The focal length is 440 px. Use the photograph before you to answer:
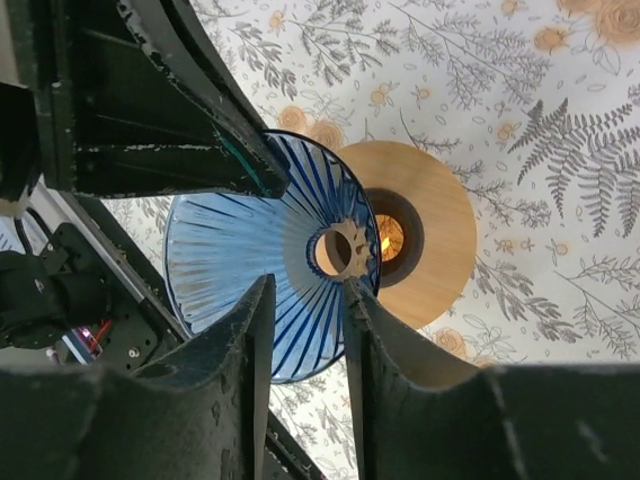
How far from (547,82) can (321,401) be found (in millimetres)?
349

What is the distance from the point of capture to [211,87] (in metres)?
0.142

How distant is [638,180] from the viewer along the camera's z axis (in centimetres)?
34.2

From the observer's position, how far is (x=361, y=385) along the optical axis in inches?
3.63

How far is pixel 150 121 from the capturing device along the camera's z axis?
0.148m

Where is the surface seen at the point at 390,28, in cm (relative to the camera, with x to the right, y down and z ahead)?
(6.5, -19.6, 40.6)

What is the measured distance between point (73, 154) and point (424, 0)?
0.364 m

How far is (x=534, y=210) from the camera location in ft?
1.204

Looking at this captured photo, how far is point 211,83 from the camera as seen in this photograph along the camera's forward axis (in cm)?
14.2

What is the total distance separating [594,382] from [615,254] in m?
0.379

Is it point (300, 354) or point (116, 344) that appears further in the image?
point (116, 344)

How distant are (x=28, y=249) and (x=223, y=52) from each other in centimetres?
30.4

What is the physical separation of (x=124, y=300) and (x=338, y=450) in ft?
0.933

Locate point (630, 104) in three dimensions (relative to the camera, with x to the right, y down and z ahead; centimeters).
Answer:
(24.3, -10.6, 34.4)

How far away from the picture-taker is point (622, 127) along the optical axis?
34.5 cm

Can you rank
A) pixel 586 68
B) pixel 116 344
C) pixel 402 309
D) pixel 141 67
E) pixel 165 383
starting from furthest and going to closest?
pixel 116 344 → pixel 586 68 → pixel 402 309 → pixel 141 67 → pixel 165 383

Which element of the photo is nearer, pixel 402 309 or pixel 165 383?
pixel 165 383

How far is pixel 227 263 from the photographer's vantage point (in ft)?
0.645

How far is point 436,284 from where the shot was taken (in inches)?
10.08

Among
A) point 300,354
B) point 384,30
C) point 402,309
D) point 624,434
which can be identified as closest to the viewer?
point 624,434

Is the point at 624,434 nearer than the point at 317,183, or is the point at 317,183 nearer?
the point at 624,434

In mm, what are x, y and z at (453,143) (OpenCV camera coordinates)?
(118, -85, 388)
